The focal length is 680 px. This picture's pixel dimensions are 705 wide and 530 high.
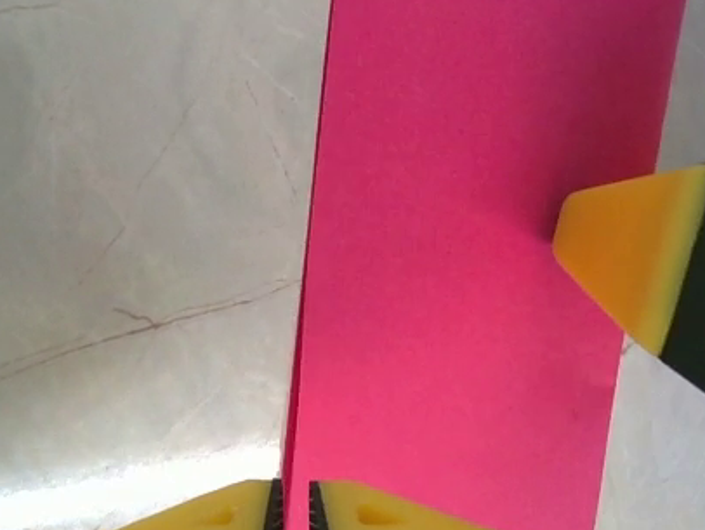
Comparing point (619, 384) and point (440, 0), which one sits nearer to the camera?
point (440, 0)

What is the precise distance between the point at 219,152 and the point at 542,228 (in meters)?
0.080

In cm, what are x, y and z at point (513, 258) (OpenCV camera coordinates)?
(3.6, -0.2, 15.6)

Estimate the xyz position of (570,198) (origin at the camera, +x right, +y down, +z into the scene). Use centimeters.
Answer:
(4.7, -1.5, 15.4)

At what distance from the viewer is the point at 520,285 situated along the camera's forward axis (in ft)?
0.522

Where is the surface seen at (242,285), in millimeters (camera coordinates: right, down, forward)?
(-20, 4, 122)

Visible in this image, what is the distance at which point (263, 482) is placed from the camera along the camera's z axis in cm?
8.7

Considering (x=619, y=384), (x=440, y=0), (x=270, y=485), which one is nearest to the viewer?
(x=270, y=485)

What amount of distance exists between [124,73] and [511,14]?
82 mm

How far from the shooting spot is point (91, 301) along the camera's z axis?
0.355 ft

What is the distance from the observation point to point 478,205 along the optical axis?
14.8 cm

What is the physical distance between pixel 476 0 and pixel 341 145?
0.138ft

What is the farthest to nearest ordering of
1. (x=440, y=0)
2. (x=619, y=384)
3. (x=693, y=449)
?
(x=693, y=449) > (x=619, y=384) > (x=440, y=0)

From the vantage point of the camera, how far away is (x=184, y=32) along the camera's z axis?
0.356 ft

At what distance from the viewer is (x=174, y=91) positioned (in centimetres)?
10.9

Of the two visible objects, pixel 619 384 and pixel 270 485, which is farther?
pixel 619 384

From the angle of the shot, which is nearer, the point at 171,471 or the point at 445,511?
the point at 171,471

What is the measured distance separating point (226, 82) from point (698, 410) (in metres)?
0.174

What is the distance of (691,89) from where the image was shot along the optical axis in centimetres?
18.1

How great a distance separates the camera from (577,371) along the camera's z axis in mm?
176

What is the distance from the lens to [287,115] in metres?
0.121

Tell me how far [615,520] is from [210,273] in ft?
0.475

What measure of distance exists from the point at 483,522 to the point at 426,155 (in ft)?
0.299
